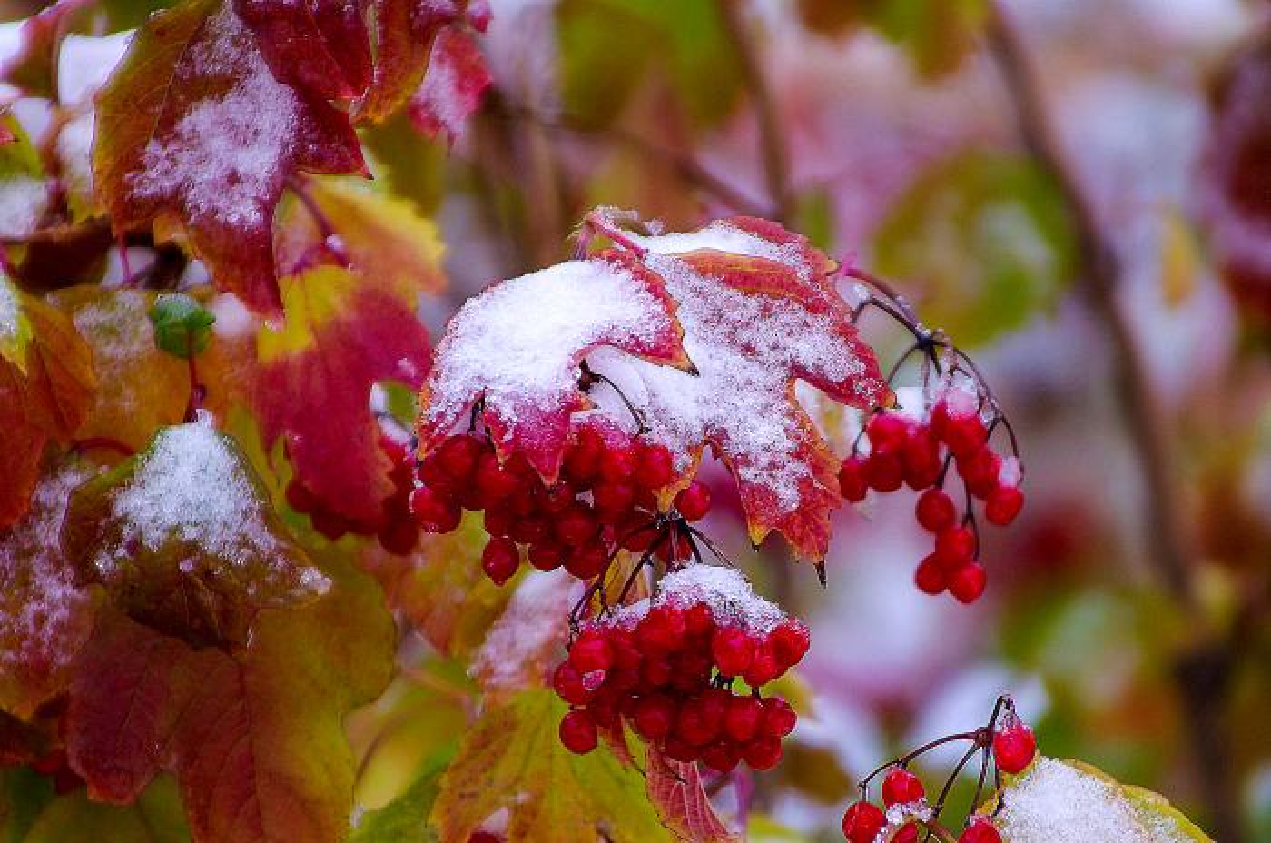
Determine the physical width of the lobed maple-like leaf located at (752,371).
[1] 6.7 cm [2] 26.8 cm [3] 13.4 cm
1
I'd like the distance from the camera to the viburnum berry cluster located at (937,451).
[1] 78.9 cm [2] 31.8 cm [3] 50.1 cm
3
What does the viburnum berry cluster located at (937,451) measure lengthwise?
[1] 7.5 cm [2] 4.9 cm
1
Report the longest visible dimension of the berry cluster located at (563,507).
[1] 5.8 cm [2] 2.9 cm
1
